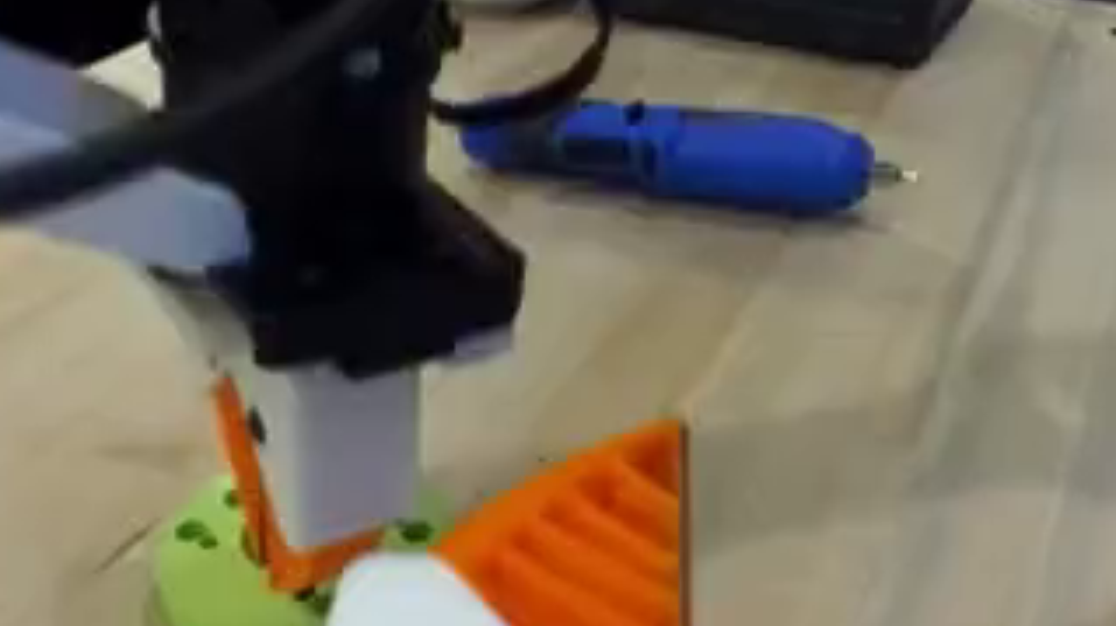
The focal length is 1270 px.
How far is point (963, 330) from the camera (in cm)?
54.0
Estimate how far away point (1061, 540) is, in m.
0.432
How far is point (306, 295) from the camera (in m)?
0.265
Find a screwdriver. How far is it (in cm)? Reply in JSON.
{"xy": [760, 162], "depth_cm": 59.8}
